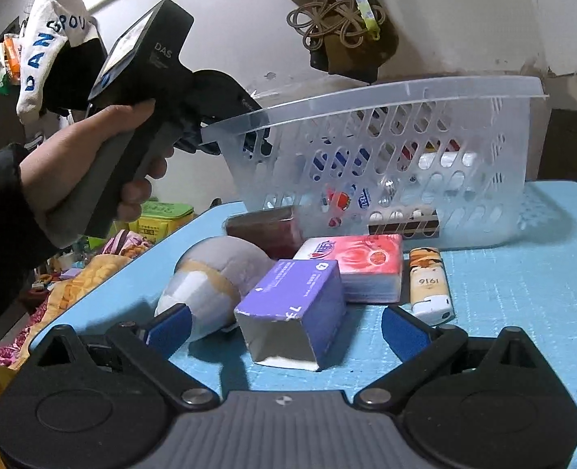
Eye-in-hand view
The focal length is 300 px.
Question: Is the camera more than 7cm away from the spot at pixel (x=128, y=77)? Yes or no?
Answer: Yes

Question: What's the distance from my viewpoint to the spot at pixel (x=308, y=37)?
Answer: 0.789m

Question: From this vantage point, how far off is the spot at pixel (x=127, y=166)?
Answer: 0.180m

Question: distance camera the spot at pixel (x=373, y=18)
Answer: 0.643m

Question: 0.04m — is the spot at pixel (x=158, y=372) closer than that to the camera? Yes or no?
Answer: No

